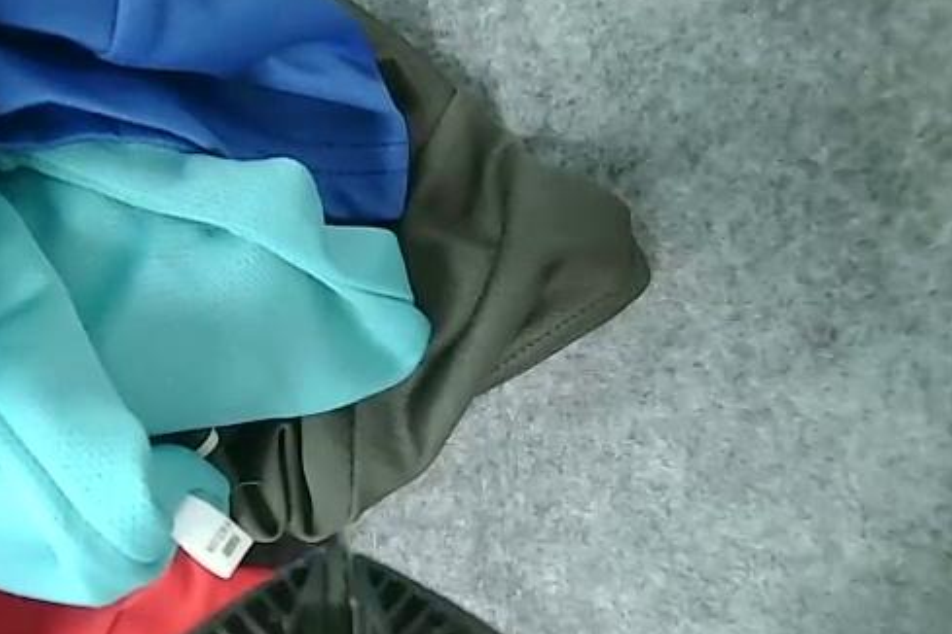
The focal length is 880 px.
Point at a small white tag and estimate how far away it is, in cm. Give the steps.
Location: (205, 531)
Edge pixels: (176, 514), (240, 559)
Apparent span = √((240 - 176)² + (559 - 514)²) = 78 px
Physical span ≈ 1.4 cm
Depth = focal length × physical span / apparent span = 880 × 1.4 / 78 = 15.8 cm
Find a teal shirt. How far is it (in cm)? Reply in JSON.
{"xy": [61, 306], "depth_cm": 14.6}
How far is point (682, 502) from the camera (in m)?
0.228
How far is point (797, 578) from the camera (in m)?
0.225
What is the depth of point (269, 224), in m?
0.158
